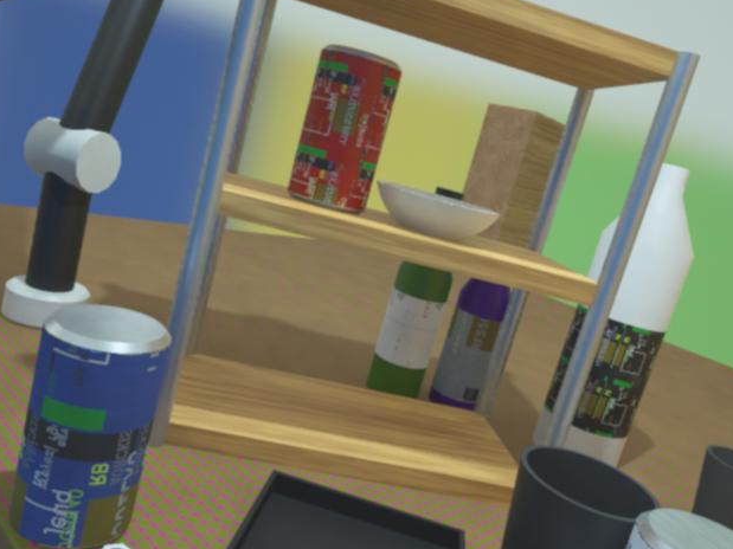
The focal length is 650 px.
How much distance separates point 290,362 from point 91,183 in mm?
278

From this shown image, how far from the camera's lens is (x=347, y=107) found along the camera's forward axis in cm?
49.2

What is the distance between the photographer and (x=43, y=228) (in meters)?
0.626

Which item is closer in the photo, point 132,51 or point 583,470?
point 583,470

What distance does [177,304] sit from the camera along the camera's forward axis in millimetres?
459

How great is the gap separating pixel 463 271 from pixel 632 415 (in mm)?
296

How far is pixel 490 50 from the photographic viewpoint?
557 mm

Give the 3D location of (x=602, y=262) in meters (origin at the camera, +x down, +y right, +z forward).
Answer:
(-0.012, 0.233, 0.645)

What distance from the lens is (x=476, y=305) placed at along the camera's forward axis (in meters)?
0.694

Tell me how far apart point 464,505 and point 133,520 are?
25.5 centimetres

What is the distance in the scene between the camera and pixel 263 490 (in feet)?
1.412

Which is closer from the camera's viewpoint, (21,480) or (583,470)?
(21,480)

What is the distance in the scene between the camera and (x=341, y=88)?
49.0 cm

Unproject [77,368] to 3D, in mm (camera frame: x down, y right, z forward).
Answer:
(47, -145, 328)

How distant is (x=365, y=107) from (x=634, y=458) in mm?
503

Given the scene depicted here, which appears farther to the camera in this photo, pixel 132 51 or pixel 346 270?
pixel 346 270

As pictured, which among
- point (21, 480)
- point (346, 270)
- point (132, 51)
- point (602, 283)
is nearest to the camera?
point (21, 480)

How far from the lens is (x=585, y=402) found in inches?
25.42

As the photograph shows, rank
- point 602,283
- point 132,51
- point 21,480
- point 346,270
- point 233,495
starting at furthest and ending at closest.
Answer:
point 346,270, point 132,51, point 602,283, point 233,495, point 21,480

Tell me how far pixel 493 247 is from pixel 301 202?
0.575 ft

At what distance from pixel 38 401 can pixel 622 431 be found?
53.6 cm

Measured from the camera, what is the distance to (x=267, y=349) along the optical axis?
75.1 cm

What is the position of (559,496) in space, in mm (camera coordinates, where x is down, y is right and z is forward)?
(110, 96, 324)
